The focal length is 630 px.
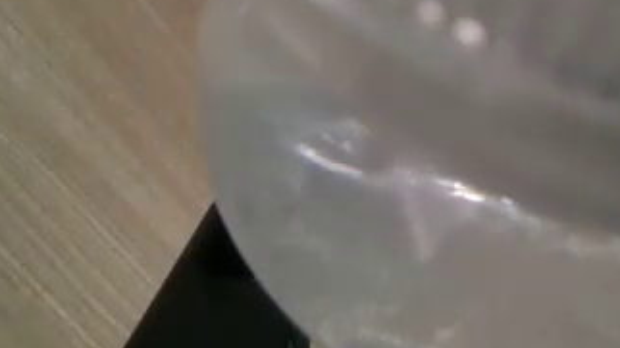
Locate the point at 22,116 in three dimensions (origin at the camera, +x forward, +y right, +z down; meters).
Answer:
(0.345, -0.143, -0.031)

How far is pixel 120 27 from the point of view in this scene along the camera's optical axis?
14.99 inches

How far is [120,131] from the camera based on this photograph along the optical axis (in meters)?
0.362

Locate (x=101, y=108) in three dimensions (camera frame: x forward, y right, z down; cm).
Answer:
(36.2, -11.0, -3.7)

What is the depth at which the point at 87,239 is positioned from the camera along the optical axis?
33.9 centimetres

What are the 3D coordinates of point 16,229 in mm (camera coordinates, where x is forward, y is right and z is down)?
(328, -136, 25)

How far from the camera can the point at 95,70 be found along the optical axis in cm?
36.7

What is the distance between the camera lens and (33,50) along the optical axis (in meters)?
0.357

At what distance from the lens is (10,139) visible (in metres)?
0.339

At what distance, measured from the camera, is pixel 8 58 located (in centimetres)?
35.0

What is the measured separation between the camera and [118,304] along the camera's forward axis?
0.335 m

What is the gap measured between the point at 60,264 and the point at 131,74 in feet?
0.363

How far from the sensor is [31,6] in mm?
363

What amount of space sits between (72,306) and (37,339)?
0.019 metres
